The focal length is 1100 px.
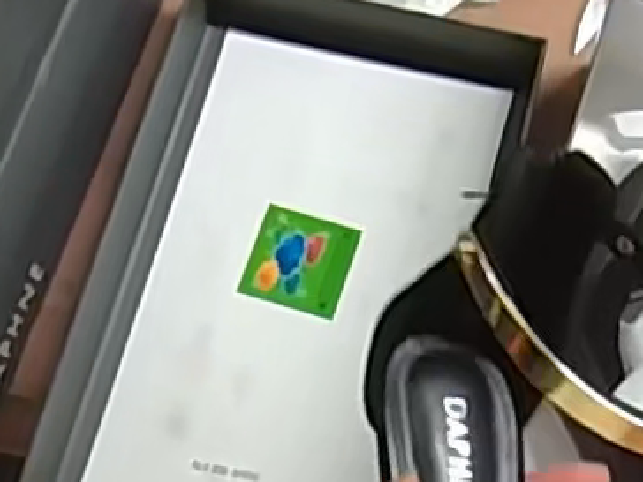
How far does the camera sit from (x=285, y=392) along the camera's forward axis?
1.745 feet

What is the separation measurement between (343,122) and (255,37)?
0.221ft

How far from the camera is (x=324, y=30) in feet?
1.891

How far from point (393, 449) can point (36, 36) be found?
258 mm

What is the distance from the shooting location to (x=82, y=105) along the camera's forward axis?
0.543m

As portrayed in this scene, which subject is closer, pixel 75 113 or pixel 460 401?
pixel 460 401

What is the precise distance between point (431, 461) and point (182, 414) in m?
0.214

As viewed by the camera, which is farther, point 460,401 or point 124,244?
point 124,244

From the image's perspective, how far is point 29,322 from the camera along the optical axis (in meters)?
0.548

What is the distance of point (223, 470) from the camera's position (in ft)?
1.714

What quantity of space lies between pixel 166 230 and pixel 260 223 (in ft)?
0.155

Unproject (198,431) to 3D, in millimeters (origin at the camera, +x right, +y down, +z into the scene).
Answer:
(-59, 92, 531)

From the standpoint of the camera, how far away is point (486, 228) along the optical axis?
300 millimetres

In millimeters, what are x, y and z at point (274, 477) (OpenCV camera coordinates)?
(-22, 112, 517)

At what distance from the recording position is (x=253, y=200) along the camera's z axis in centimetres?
56.2

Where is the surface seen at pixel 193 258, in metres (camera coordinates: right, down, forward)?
(-0.064, 0.009, 0.557)

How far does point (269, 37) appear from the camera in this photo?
0.584m

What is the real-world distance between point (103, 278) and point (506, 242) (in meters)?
0.289

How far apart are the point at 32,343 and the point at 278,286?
12.3 cm

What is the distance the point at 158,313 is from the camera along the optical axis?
55.1 centimetres
